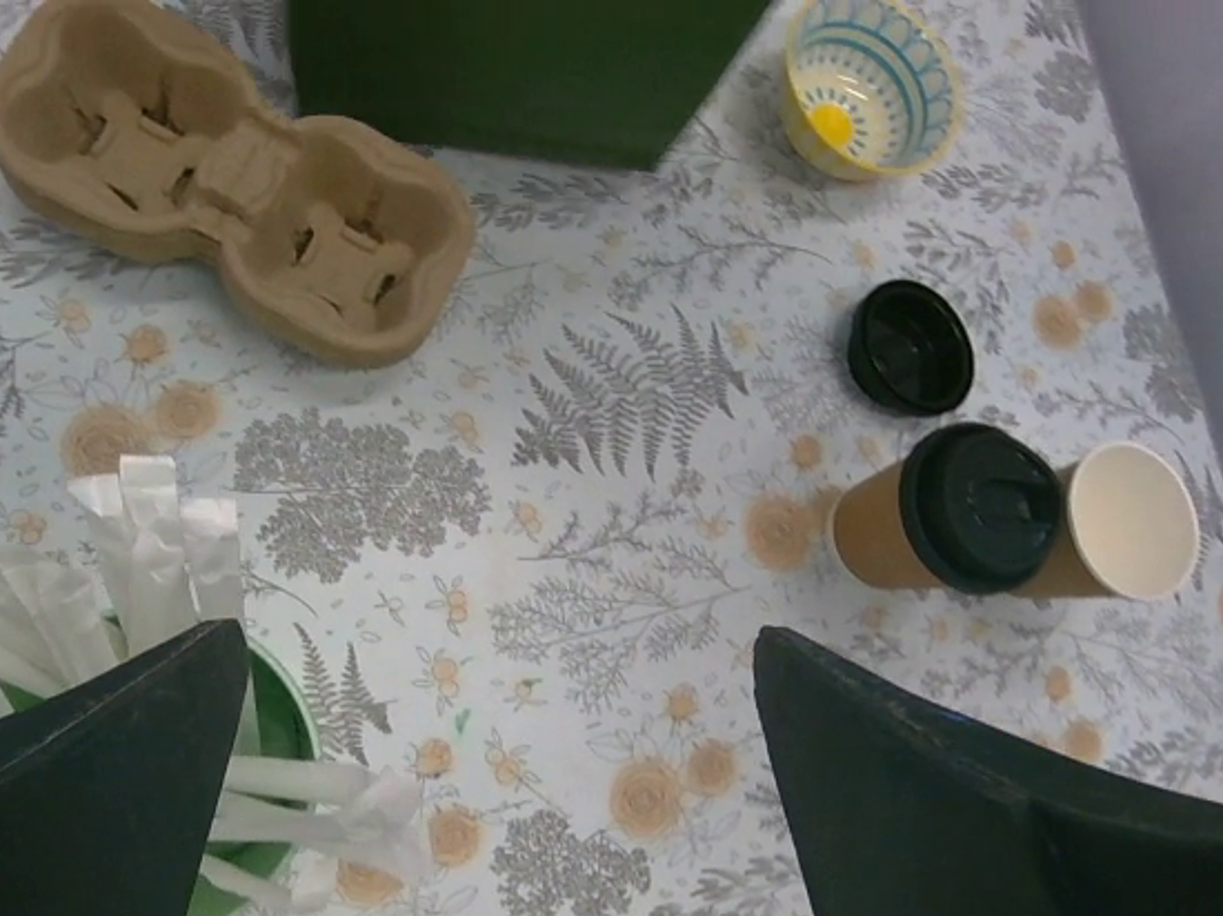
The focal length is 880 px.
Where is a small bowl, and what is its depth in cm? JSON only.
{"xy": [870, 105], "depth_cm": 56.8}
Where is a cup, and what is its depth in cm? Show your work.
Location: (1128, 543)
Opposite edges: (1109, 594), (1112, 443)
Size in the image = sqrt((1112 - 1109)^2 + (594 - 443)^2) = 151 px
Physical size ≈ 8.4 cm
Depth = focal length * physical size / size in the image = 880 * 8.4 / 151 = 49.0 cm
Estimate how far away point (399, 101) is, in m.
0.45
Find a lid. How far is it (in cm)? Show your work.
Location: (979, 494)
Opposite edges: (981, 425), (981, 592)
Size in the image = 592 - 425 = 167 px
Physical size ≈ 8.3 cm
Depth = focal length * physical size / size in the image = 880 * 8.3 / 167 = 43.7 cm
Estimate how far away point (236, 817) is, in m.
0.27
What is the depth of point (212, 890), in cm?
26.6
